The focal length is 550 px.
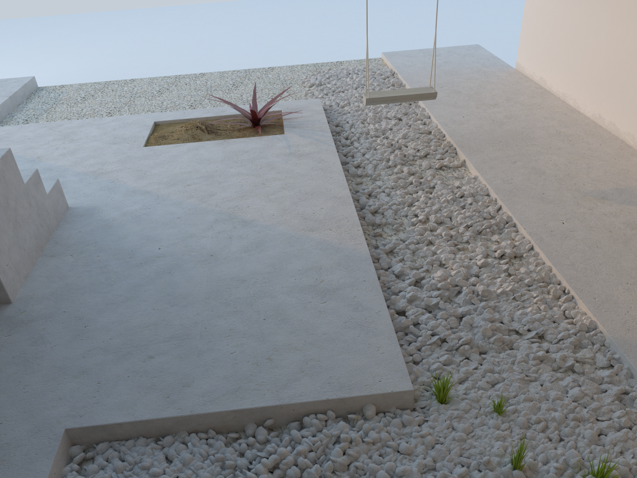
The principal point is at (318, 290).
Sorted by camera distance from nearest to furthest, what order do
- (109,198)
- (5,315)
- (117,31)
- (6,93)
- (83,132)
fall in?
(5,315)
(109,198)
(83,132)
(6,93)
(117,31)

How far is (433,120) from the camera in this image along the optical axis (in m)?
4.25

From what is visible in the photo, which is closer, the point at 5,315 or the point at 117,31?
the point at 5,315

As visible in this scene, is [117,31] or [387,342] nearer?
[387,342]

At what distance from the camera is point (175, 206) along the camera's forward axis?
10.3ft

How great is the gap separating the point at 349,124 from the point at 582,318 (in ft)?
8.50

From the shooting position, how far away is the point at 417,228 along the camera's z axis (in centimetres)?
292

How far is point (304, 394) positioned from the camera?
1912mm

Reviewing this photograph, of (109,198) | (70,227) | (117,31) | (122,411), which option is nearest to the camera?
(122,411)

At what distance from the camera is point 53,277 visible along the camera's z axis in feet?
8.57

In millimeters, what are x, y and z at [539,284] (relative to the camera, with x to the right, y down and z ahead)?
(1002, -31, 2490)

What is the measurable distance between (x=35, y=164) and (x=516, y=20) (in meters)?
9.47

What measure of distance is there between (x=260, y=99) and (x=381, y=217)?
256 cm

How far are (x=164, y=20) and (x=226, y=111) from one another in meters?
9.53

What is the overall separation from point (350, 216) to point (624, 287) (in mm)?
1335

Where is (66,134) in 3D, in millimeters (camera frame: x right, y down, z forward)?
(-1951, -1215, 4259)

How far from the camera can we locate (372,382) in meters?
1.94

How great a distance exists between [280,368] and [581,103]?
11.2 feet

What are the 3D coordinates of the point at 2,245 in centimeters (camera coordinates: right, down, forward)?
(-140, -20, 243)

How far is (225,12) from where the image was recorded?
1274 centimetres

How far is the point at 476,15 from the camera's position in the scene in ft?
35.3

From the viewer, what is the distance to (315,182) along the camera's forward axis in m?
3.30

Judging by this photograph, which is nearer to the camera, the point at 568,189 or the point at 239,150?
the point at 568,189
